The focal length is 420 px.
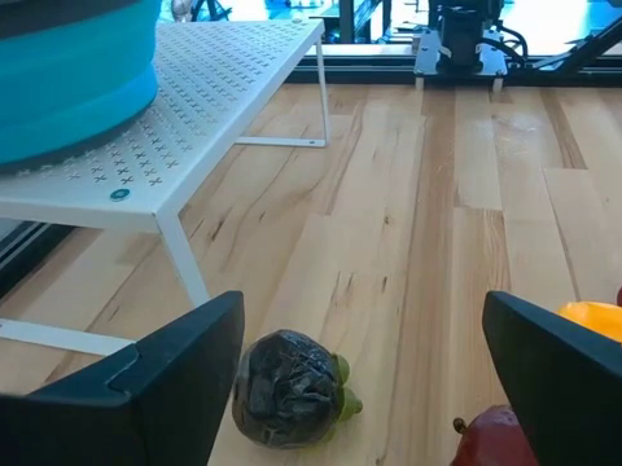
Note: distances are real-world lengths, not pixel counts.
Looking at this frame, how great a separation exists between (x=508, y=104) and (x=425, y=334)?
1.284ft

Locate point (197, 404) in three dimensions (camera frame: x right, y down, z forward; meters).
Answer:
(-0.021, 0.032, 0.078)

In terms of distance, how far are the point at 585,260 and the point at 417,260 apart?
13.0 centimetres

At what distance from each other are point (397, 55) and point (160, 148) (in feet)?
1.780

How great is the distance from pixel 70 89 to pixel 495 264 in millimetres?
302

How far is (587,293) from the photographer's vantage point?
294 millimetres

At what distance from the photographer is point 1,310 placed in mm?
353

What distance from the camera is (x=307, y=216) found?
1.312 feet

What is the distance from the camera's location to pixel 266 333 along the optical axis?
30.2 cm

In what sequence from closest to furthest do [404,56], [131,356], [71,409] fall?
[71,409] < [131,356] < [404,56]

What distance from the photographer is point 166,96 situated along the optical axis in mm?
300

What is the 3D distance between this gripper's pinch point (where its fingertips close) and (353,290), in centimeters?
21.6

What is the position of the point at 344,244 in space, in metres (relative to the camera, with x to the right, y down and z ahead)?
(0.029, 0.010, 0.365)

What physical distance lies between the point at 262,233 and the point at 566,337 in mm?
327

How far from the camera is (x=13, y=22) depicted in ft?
0.561

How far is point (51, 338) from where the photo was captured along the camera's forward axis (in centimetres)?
32.0

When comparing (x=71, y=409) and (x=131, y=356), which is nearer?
(x=71, y=409)

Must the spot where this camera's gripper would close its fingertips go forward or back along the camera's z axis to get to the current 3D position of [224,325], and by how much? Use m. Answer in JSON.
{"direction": "back", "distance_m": 0.018}

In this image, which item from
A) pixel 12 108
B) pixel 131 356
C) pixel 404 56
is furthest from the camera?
pixel 404 56

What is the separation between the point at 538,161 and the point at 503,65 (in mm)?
215

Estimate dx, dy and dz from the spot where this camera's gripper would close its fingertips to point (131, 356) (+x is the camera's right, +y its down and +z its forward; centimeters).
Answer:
(-4.5, 0.0, -3.9)

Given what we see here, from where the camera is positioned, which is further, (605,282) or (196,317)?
(605,282)

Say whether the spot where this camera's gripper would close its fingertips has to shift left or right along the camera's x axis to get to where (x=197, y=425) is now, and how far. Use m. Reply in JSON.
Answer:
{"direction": "left", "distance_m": 0.037}

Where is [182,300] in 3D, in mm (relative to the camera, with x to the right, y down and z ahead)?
(-101, 54, 336)

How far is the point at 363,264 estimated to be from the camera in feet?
1.124

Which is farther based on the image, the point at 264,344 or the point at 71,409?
the point at 264,344

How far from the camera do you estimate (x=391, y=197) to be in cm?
40.9
